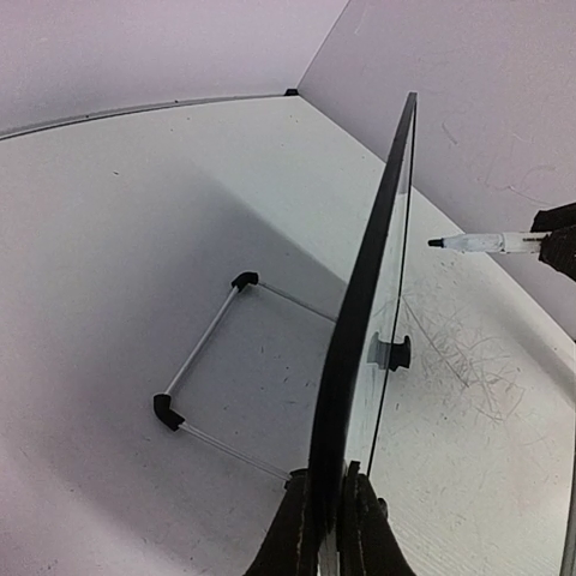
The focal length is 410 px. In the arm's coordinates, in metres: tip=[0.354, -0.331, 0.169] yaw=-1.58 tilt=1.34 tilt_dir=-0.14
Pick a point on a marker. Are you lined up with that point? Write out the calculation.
Marker: pixel (504, 243)
Spot straight below the gripper: (194, 562)
Error right in the image ~ 0.071 m
Error up in the image ~ 0.109 m
Image right, in the arm's axes = (cos(yaw), sin(yaw)) = (cos(-1.58), sin(-1.58)) = (-0.009, -1.000)
Image up, in the arm's axes = (-sin(yaw), cos(yaw)) = (1.000, -0.009)
Move = error right * image right + error up * image up = 0.071 * (-0.009, -1.000) + 0.109 * (1.000, -0.009) = (0.108, -0.072) m
New position = tip + move = (0.354, -0.331) + (0.108, -0.072) = (0.462, -0.403) m
Length of the move = sqrt(0.108**2 + (-0.072)**2) = 0.130 m
Lined up (within 0.02 m)? 0.130 >= 0.02, so no
